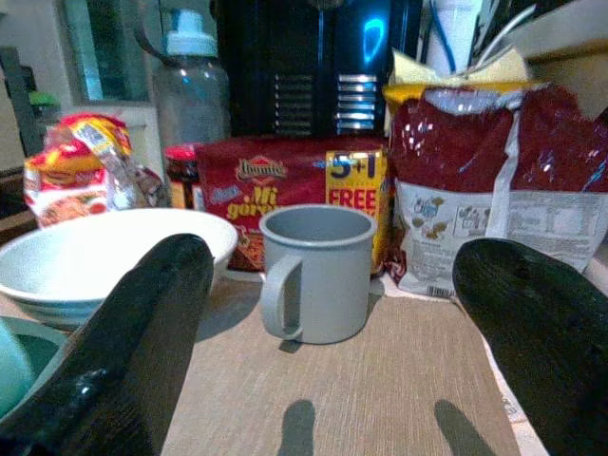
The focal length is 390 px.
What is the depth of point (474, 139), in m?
0.283
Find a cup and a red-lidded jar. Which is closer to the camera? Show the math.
Cup: pixel (317, 244), depth ≈ 23.6 cm
Red-lidded jar: pixel (182, 171), depth ≈ 41.5 cm
Comparison: 23.6 < 41.5
Closer: cup
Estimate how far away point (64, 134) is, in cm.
38.5
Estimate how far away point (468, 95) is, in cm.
32.0
